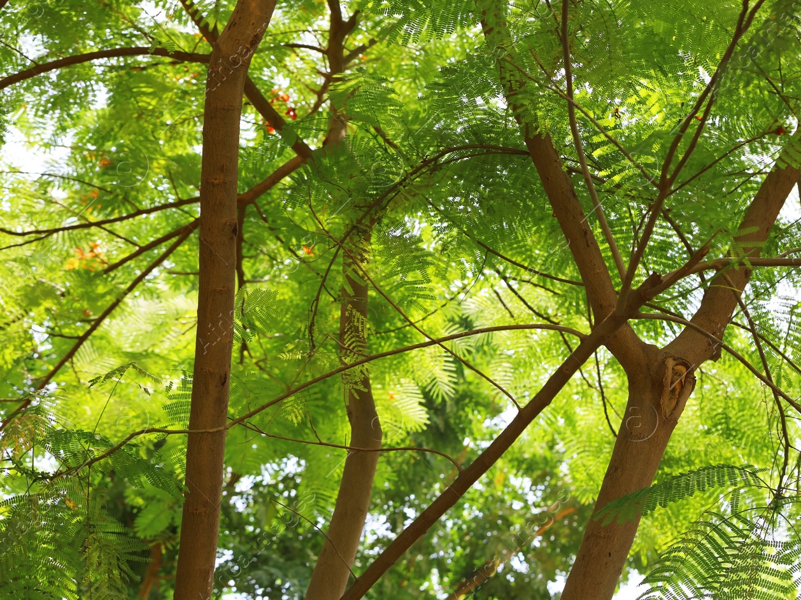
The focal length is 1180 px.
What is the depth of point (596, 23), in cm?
308.1
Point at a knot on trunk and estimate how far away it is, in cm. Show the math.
Location: (673, 383)
Edge pixels: (665, 417), (679, 357)
Span in the image = √((679 − 665)² + (417 − 357)²) = 62 px
Actual span ≈ 18.4 cm
Depth = focal length × actual span / span in the image = 1180 × 18.4 / 62 = 350.2 cm
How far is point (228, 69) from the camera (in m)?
3.271
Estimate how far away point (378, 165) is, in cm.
370.7
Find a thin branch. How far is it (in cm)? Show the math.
Location: (353, 447)
Edge pixels: (242, 425), (458, 464)
Span in the image = √((458 − 242)² + (464 − 425)²) = 219 px
Actual span ≈ 60.5 cm
Depth = focal length × actual span / span in the image = 1180 × 60.5 / 219 = 326.0 cm
